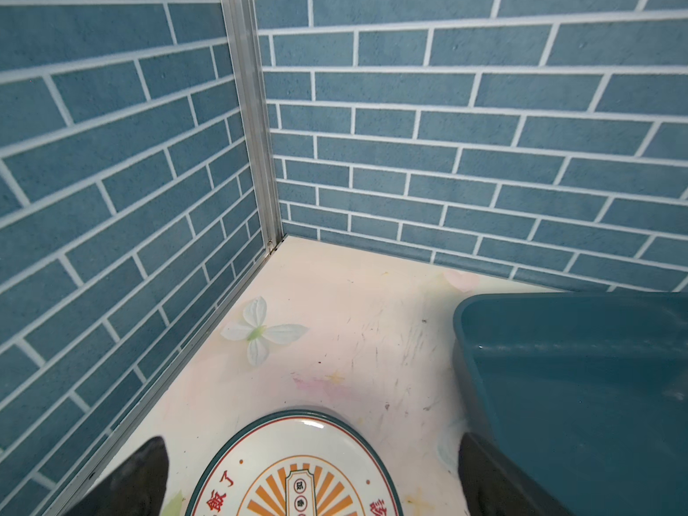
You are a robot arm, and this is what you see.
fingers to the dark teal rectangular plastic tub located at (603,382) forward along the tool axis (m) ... 0.18
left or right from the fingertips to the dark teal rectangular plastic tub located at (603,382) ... right
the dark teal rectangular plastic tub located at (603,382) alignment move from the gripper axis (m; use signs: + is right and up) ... [0.33, -0.16]
